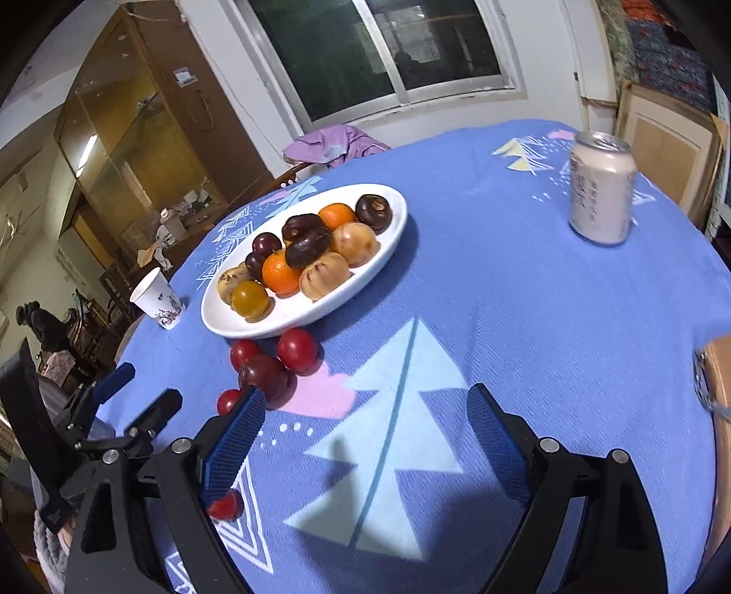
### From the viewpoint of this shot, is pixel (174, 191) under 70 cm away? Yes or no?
no

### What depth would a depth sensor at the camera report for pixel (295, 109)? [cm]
119.6 cm

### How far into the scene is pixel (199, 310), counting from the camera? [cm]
36.8 cm

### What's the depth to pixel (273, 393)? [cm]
19.1 cm

